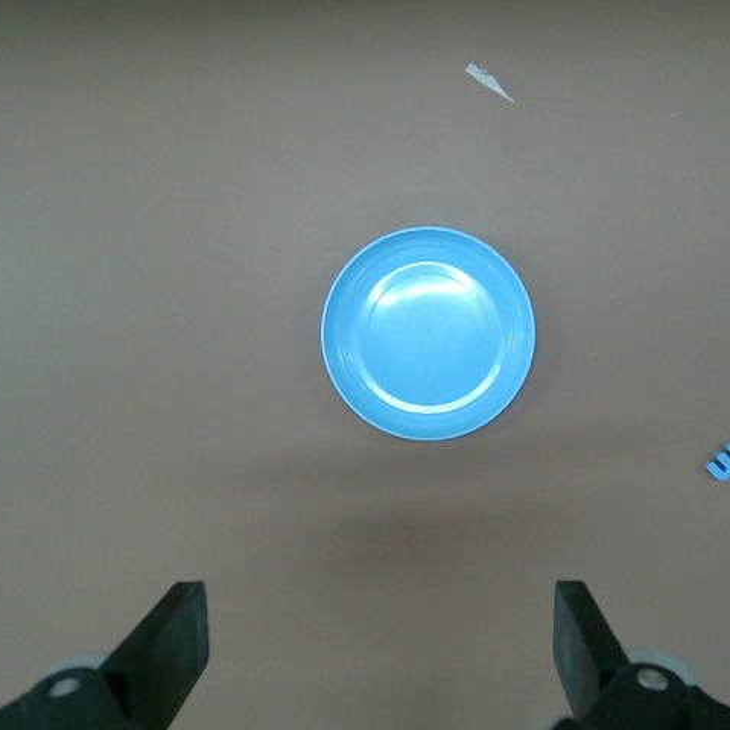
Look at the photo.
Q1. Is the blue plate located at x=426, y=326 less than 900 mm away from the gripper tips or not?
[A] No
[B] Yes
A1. B

